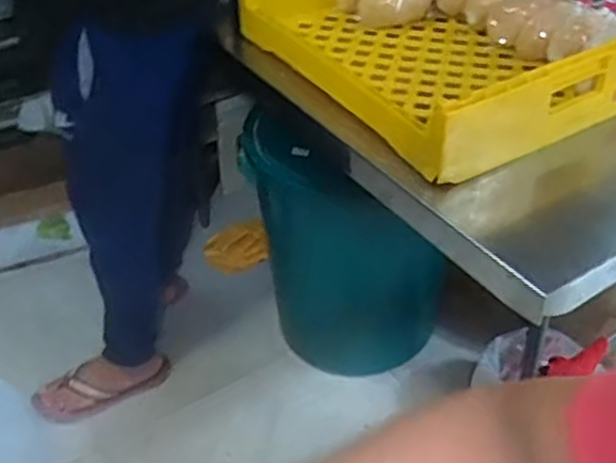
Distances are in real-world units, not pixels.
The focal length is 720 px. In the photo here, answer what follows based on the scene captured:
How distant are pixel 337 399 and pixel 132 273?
19.70 inches

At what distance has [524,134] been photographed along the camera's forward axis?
2.988ft

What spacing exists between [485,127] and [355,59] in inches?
14.58

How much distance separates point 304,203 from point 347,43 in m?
0.289

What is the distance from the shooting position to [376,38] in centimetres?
123.5

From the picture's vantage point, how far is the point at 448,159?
0.882 meters

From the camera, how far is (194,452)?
1463 millimetres

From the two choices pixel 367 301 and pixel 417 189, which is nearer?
pixel 417 189

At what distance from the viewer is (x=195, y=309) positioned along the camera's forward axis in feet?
5.681

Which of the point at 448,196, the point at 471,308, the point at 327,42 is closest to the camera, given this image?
the point at 448,196

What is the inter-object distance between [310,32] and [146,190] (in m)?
0.436

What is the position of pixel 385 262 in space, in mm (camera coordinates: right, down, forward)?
(143, 58, 1324)

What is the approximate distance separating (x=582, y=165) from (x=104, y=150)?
824 millimetres

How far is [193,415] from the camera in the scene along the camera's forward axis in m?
1.483

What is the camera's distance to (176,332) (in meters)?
1.653

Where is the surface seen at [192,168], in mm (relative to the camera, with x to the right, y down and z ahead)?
(-306, -169, 1918)

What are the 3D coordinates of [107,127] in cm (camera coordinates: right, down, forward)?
(-35.5, -18.5, 128.8)

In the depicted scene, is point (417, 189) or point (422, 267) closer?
point (417, 189)

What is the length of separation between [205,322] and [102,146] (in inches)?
21.79

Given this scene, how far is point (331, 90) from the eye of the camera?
1059 mm

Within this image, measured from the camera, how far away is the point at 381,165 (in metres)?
0.955

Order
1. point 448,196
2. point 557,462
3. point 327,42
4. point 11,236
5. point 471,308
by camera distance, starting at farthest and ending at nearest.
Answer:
1. point 11,236
2. point 471,308
3. point 327,42
4. point 448,196
5. point 557,462
